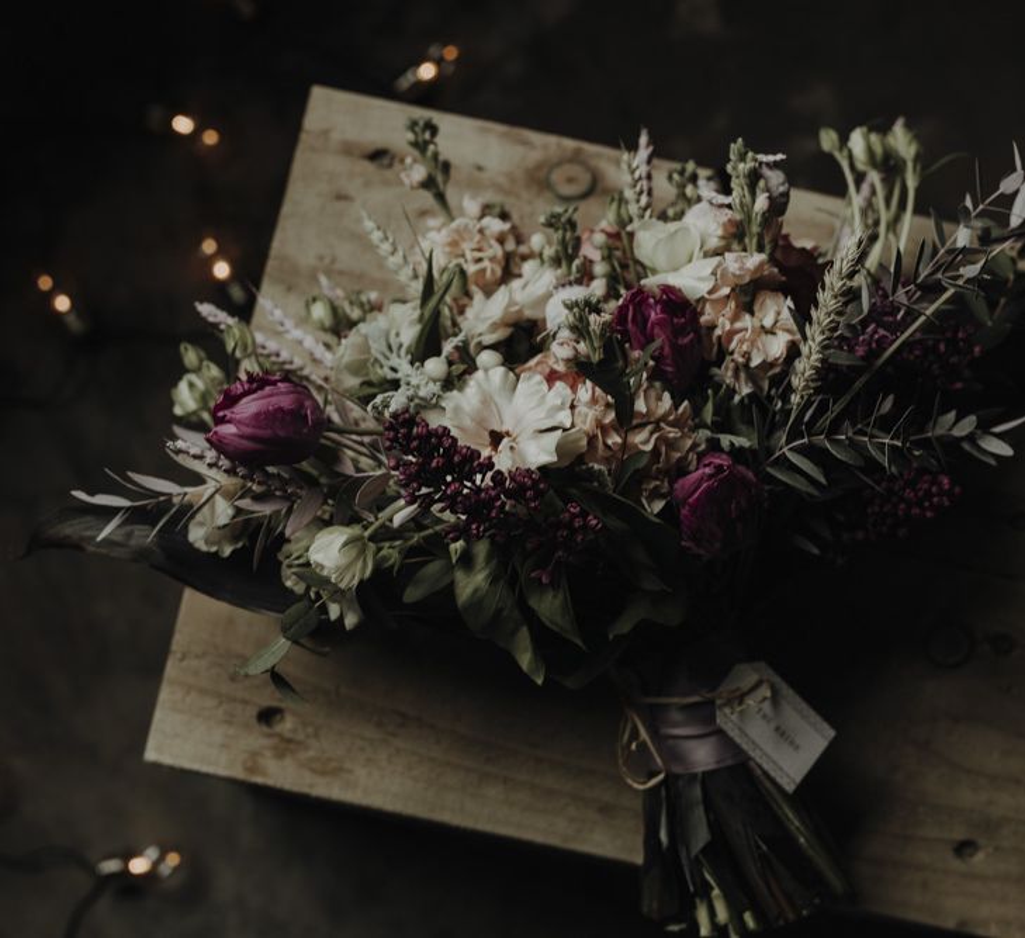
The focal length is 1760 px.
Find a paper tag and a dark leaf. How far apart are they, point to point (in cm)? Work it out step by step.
Paper tag: pixel (771, 723), depth: about 92.7 cm
Dark leaf: pixel (166, 559), depth: about 87.7 cm
Difference in the image plane: about 32.2 cm
Depth difference = 92.7 - 87.7 = 5.0 cm
Total distance = sqrt(difference in the image plane^2 + depth difference^2) = sqrt(32.2^2 + 5.0^2) = 32.6 cm
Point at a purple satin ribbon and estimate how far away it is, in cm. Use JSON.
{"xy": [691, 733], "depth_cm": 92.5}
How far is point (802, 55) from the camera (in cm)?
135.7
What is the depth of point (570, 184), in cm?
105.6
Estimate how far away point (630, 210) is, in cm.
86.5
